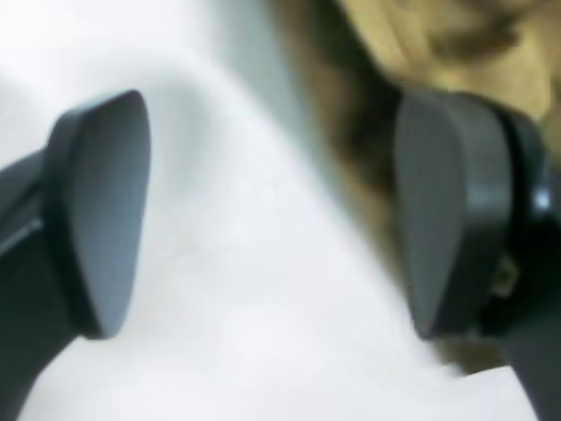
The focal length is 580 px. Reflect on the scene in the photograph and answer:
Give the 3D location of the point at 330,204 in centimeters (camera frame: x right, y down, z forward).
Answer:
(1.6, -0.2, 18.2)

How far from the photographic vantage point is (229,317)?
0.191 meters

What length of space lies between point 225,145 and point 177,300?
0.052 metres

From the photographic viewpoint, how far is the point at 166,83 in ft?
0.565

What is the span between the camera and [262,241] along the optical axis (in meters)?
0.185

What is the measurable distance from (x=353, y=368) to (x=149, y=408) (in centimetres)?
6.8

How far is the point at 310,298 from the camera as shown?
0.190m

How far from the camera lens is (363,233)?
7.24 inches

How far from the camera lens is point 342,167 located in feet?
0.583

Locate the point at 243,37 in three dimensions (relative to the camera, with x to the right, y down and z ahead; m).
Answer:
(-0.011, -0.052, 0.171)

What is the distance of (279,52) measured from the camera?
6.77 inches

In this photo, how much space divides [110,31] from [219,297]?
8.9cm

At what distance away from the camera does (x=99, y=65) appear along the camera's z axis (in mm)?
170

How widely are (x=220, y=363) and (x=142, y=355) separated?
2.6cm

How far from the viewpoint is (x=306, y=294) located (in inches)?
7.47

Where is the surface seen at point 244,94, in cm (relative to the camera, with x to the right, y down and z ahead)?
(-1.1, -3.6, 17.4)
